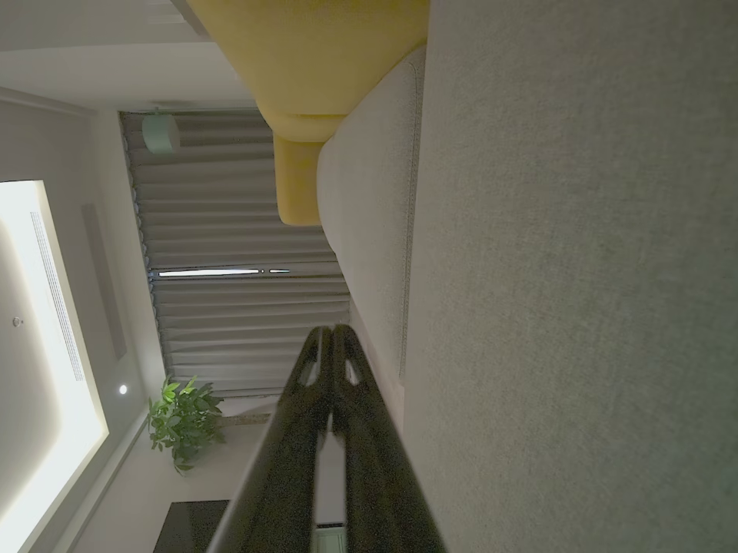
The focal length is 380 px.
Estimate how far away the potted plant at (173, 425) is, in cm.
317.0
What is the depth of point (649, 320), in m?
0.123
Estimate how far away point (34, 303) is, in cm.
269.0
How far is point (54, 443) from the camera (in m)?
2.845
